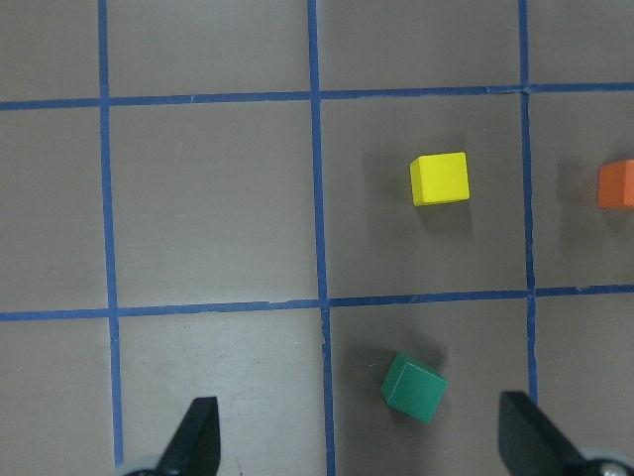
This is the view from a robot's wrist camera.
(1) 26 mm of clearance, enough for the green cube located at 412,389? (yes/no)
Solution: No.
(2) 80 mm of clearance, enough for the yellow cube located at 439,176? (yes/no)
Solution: Yes.
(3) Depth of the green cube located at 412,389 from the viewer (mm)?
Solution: 479
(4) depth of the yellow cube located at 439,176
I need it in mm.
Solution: 481
